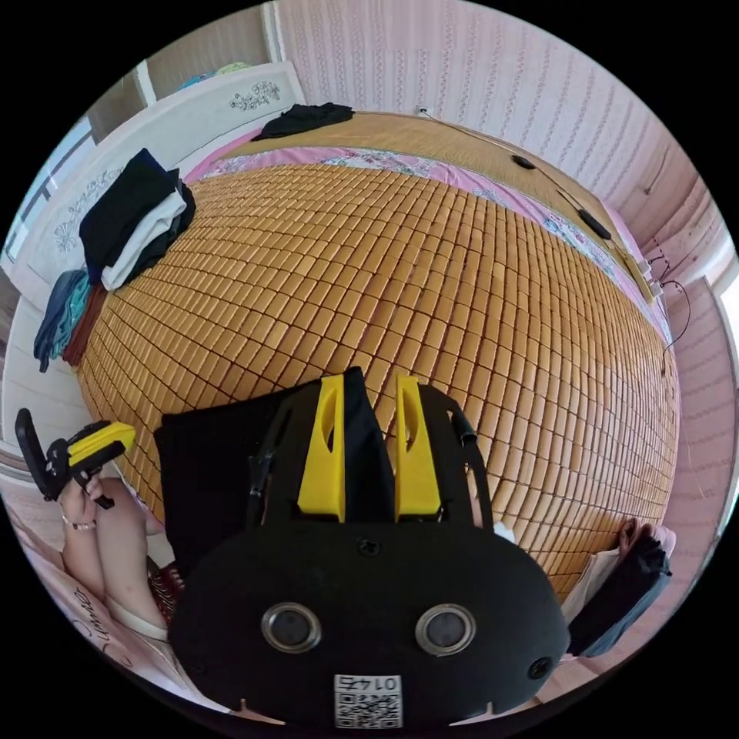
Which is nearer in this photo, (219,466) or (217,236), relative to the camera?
(219,466)

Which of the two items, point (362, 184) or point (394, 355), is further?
point (362, 184)

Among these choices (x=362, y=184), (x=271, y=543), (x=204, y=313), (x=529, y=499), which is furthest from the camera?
(x=362, y=184)

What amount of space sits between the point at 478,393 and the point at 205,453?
33.2cm

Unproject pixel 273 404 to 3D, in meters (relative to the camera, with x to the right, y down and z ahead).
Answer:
(-0.108, 0.031, 0.224)

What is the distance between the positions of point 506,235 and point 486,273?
5.79 inches

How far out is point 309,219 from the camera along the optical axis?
32.0cm

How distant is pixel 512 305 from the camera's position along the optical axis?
26.1 cm

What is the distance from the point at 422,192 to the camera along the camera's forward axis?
0.34 m

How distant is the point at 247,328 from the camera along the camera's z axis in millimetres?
255

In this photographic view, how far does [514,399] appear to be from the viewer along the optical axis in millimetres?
226

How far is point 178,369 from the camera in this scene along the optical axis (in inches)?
9.23

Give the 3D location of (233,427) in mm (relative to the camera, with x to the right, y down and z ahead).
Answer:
(-158, 58, 215)

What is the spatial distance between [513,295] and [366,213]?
0.916 ft

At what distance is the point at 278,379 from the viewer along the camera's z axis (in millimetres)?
237

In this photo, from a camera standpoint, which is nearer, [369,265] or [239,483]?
[239,483]

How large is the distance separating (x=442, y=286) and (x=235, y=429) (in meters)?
0.32

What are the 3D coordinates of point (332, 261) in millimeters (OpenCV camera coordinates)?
(-57, -169, 287)

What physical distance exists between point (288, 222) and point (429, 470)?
0.43 m

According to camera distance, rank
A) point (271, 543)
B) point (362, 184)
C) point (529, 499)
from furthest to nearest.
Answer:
point (362, 184)
point (529, 499)
point (271, 543)

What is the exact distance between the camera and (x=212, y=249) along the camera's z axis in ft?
0.99

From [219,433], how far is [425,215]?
1.496 feet

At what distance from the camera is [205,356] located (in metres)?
0.24
